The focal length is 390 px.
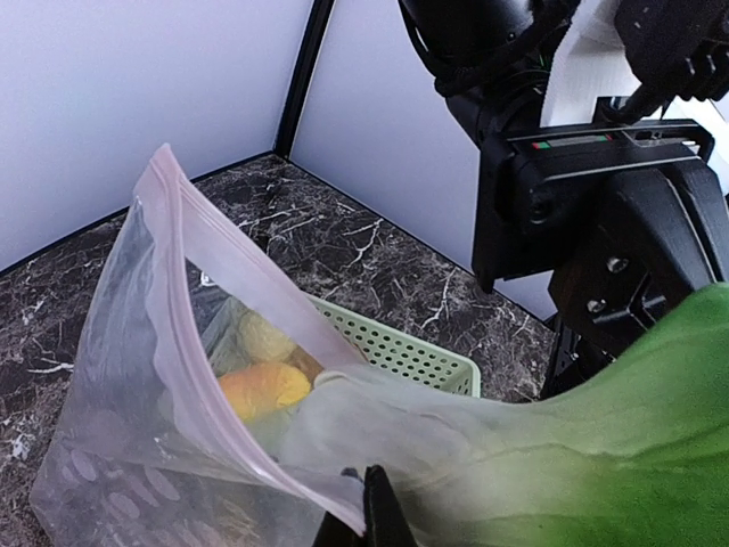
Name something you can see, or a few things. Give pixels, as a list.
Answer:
- zipper (248, 270)

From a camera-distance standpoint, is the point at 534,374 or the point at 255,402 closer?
the point at 255,402

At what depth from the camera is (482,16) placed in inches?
4.93

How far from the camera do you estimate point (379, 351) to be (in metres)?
0.461

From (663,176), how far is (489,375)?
0.511 metres

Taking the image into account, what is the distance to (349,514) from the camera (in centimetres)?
6.8

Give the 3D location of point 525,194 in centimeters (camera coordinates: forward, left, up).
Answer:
(9.8, -4.6, 2.2)

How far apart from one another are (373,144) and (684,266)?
76.6 centimetres

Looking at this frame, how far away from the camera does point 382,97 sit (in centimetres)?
73.2

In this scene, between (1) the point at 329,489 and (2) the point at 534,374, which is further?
(2) the point at 534,374

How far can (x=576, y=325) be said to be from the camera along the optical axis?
0.125 metres

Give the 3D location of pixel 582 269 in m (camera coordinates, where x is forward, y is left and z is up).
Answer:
(0.113, -0.075, 0.002)

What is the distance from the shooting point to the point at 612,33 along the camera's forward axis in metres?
0.079

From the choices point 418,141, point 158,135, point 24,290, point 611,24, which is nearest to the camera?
point 611,24

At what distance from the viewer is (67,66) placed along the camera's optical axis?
359mm

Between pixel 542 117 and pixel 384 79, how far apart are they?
68.7cm

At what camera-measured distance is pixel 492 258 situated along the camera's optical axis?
4.90 inches

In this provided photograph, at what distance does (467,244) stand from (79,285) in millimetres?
695
